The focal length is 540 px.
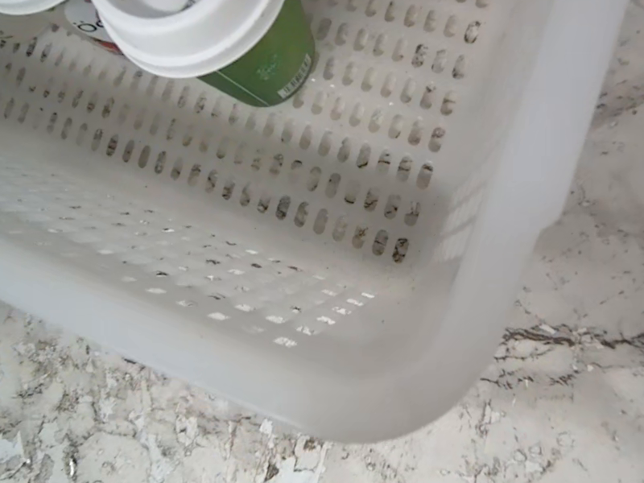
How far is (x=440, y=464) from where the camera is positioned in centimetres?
21.6

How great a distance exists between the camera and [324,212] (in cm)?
24.4

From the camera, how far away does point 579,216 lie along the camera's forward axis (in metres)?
0.21

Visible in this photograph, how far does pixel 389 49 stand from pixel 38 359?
0.717 feet

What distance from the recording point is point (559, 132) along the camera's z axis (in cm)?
12.1

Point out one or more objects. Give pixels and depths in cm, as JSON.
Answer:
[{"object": "white basket", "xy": [556, 102], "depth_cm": 12.2}]

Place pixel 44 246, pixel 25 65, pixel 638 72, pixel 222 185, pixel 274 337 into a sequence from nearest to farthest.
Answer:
pixel 274 337 < pixel 44 246 < pixel 638 72 < pixel 222 185 < pixel 25 65

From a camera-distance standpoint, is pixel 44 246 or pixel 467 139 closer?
pixel 44 246

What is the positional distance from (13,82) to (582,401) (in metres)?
0.31

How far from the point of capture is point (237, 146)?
0.26m

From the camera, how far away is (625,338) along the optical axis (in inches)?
7.90

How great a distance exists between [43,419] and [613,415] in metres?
0.26

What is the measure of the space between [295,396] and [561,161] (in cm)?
8.1

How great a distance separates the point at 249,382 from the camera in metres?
0.14

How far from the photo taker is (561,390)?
8.10 inches

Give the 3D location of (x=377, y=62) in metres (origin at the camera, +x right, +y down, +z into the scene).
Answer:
(0.027, -0.076, 0.246)

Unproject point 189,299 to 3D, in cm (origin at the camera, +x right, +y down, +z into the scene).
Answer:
(-3.6, 1.5, 15.7)

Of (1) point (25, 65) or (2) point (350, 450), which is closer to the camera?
(2) point (350, 450)
